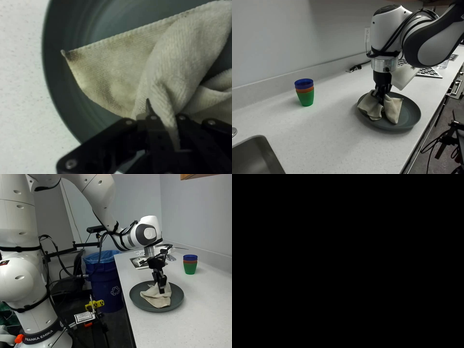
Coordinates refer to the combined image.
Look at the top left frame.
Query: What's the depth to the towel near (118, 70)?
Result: roughly 19.5 cm
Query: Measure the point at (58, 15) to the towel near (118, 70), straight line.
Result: roughly 8.1 cm
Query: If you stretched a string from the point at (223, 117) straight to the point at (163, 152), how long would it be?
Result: roughly 10.9 cm
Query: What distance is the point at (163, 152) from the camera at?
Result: roughly 8.5 cm
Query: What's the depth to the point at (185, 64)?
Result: roughly 14.1 cm
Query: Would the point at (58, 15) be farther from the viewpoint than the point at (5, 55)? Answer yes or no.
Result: no
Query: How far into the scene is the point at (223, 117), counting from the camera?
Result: roughly 16.1 cm
